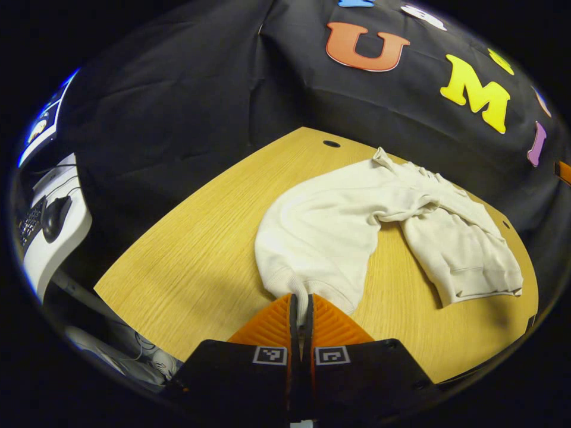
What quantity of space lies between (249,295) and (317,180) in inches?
8.31

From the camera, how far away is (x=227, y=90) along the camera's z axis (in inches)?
20.03

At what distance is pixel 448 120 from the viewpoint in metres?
0.403

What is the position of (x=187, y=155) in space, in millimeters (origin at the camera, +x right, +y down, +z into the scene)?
(-350, -232, 577)

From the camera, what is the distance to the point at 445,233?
225 millimetres

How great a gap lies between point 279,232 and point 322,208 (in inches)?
3.02

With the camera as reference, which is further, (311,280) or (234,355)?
(311,280)

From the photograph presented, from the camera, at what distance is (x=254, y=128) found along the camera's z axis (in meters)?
0.697

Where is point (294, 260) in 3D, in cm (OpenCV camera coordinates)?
(0.7, 4.8, 16.6)

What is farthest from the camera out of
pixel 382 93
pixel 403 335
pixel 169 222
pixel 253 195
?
pixel 382 93

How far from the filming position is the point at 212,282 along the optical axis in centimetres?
15.5

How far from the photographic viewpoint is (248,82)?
1.761ft

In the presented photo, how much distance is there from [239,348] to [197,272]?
0.114 meters

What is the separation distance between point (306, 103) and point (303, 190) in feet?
1.767

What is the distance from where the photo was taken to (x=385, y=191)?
0.274 meters

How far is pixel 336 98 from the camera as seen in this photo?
1.759ft

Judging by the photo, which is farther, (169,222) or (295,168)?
(295,168)

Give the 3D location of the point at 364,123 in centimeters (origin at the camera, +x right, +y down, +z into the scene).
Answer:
(26.9, -36.6, 56.2)

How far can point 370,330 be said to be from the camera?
0.423 feet

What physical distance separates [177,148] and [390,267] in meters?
0.681

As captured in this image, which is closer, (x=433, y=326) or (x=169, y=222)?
(x=433, y=326)

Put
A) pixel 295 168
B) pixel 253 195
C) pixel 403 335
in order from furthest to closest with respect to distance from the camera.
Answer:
1. pixel 295 168
2. pixel 253 195
3. pixel 403 335

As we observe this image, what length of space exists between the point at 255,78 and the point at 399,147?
2.015 feet
